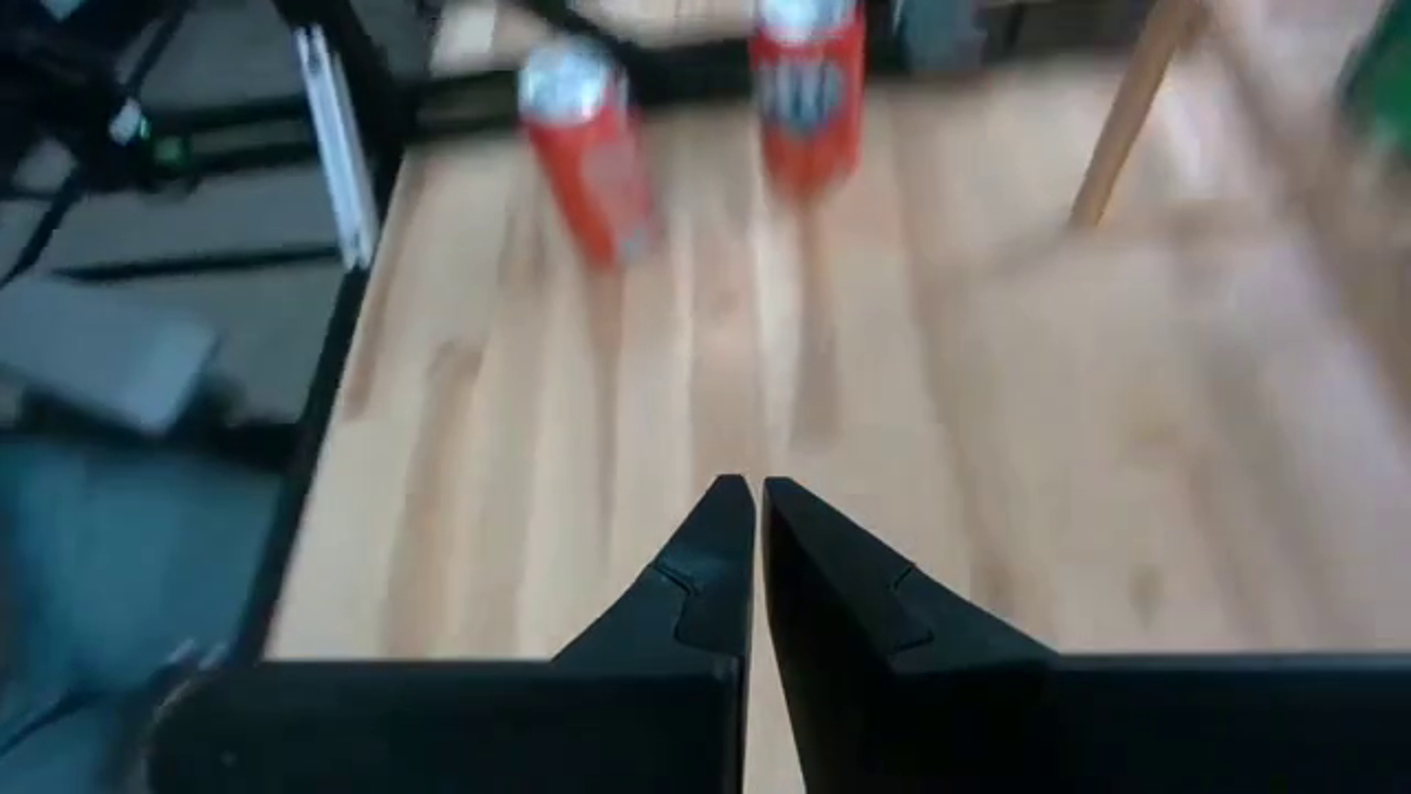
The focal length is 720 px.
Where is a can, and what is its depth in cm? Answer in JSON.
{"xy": [576, 111], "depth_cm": 37.0}
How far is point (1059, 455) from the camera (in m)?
0.363
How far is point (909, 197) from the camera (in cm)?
46.0
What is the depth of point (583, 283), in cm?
46.8
